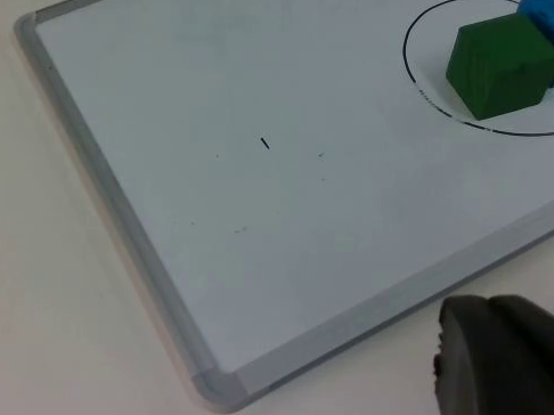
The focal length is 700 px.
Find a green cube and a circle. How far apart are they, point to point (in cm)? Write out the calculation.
Green cube: pixel (505, 63), depth ≈ 47.4 cm
Circle: pixel (431, 33), depth ≈ 57.2 cm
Offset in the image plane ≈ 4.2 cm
Depth offset = 57.2 − 47.4 = 9.8 cm
Straight-line distance = √(offset in the image plane² + depth offset²) = √(4.2² + 9.8²) = 10.7 cm
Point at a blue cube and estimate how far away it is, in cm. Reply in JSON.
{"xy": [547, 6], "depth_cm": 50.2}
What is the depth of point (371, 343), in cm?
40.6
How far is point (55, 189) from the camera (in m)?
0.497
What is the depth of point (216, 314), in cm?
42.3
